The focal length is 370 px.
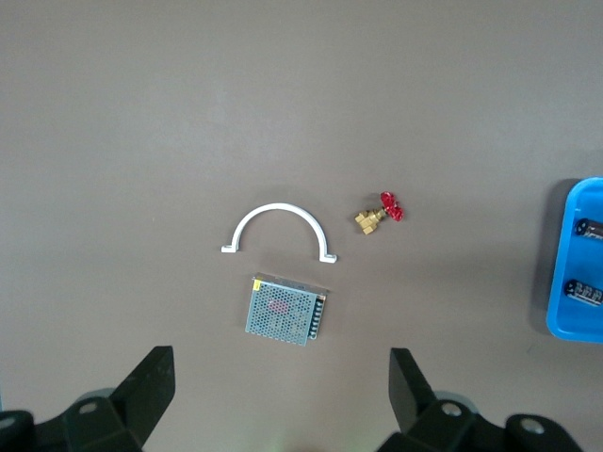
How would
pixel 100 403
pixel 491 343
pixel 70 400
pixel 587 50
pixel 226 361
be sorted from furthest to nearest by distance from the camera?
pixel 70 400 > pixel 226 361 > pixel 491 343 > pixel 587 50 > pixel 100 403

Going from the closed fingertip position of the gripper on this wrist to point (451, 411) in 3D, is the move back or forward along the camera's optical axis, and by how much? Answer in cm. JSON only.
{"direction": "back", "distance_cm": 6.1}

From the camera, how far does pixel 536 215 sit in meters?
0.589

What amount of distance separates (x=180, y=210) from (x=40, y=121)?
0.995 feet

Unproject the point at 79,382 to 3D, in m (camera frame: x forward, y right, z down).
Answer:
(0.741, -0.461, 0.313)

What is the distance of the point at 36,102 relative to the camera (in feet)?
2.138

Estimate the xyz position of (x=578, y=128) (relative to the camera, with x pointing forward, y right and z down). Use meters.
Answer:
(0.561, 0.424, -0.157)

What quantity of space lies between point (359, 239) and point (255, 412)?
1.303 ft

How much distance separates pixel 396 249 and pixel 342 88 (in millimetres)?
280

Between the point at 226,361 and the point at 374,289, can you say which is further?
the point at 226,361

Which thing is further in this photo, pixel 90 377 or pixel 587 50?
pixel 90 377

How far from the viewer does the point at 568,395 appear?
0.633 m

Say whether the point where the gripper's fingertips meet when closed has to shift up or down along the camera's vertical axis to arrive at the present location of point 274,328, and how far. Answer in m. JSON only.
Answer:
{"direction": "down", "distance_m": 0.109}

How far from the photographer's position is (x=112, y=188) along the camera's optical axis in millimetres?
664

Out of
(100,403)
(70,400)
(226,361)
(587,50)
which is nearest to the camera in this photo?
(100,403)

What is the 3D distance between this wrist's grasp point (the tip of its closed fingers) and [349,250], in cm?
47.8

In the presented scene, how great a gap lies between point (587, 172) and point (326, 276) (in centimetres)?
44.9

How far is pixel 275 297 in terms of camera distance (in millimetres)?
626

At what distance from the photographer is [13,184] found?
0.683 meters

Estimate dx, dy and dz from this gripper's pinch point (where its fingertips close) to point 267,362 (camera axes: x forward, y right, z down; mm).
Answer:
(523, -60, 187)

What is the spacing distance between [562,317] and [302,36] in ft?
2.081

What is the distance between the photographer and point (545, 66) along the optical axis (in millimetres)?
552

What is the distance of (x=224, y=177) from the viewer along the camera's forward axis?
63.7 centimetres

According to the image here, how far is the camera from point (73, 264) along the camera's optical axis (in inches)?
27.47

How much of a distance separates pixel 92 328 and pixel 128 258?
169 mm

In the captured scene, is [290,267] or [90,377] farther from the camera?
[90,377]

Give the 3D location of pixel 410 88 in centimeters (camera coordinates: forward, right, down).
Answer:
(57.9, 16.8, -22.5)
